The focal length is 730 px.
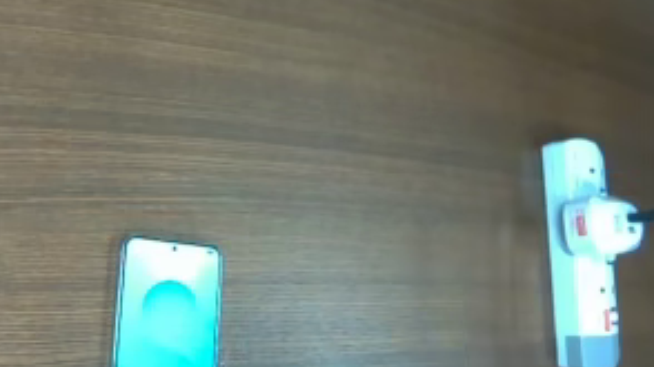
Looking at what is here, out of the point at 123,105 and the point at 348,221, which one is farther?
the point at 348,221

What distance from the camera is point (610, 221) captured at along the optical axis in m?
0.651

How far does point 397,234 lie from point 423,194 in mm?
45

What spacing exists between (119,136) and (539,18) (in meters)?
0.449

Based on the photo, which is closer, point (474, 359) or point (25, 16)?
point (25, 16)

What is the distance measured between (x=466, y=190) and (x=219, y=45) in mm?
250

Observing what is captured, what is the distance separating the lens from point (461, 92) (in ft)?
2.143

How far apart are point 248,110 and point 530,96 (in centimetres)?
30.7

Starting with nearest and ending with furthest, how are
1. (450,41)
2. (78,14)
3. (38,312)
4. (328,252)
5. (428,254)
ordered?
(38,312), (78,14), (328,252), (428,254), (450,41)

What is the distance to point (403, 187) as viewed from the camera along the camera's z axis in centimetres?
59.5

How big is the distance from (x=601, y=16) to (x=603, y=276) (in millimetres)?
274

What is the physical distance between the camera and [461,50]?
0.661m

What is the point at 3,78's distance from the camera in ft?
1.344

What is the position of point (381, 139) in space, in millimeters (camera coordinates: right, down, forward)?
(40, -34, 589)

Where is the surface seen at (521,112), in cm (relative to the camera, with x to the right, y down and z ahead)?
(16.9, -6.3, 69.7)

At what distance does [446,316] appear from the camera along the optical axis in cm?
60.0

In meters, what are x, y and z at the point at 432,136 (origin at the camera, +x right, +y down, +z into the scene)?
(0.083, -0.038, 0.623)

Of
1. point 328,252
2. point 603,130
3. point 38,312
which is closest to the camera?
point 38,312

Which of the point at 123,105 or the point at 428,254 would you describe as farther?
the point at 428,254

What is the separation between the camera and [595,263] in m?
0.682

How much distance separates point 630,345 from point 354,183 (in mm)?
349

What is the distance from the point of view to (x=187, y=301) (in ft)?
1.489

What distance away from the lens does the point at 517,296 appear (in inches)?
25.76
